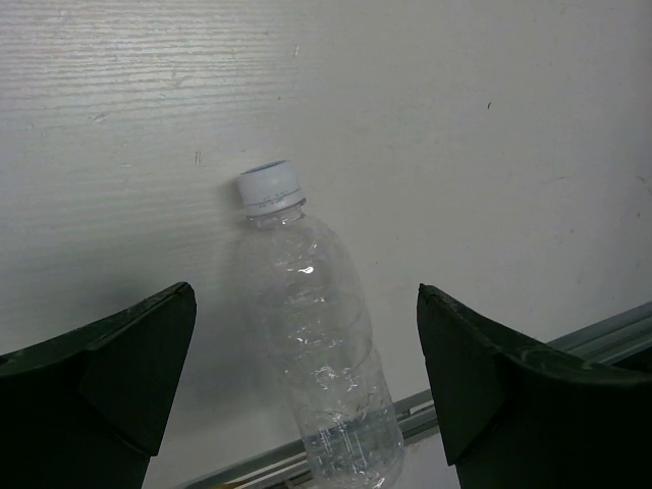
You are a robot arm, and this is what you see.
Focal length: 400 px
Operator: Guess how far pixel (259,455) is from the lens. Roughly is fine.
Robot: The camera is 27 cm from pixel (259,455).
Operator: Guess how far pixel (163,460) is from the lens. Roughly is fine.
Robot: The camera is 25 cm from pixel (163,460).
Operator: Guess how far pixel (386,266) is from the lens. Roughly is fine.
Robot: The camera is 28 cm from pixel (386,266).
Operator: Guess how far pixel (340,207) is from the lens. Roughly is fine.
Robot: The camera is 26 cm from pixel (340,207).
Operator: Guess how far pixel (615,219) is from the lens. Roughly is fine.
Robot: The camera is 38 cm from pixel (615,219).
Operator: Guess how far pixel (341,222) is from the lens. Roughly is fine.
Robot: The camera is 26 cm from pixel (341,222).
